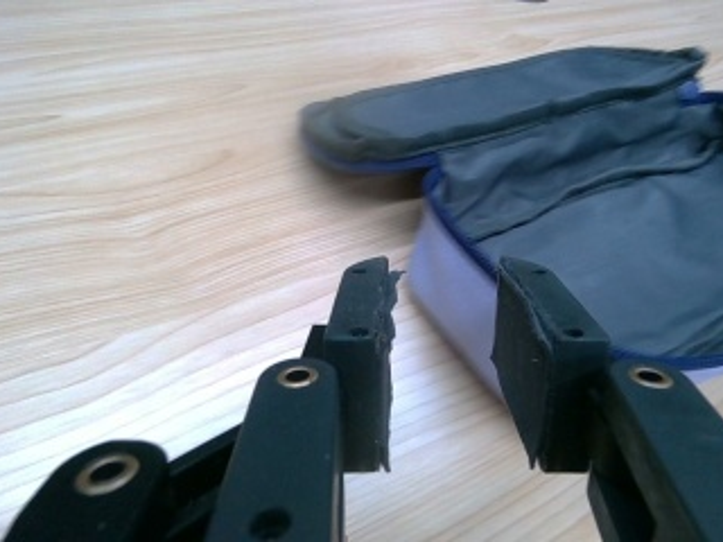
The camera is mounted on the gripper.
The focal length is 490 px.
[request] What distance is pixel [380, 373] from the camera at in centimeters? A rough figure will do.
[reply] 8
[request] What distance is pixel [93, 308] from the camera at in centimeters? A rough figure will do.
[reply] 19
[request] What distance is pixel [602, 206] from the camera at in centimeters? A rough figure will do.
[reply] 22
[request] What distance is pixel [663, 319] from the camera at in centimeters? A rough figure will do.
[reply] 18
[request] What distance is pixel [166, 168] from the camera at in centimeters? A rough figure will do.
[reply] 24
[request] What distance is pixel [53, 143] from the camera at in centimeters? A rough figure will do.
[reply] 25
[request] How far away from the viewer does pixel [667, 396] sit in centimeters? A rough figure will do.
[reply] 6
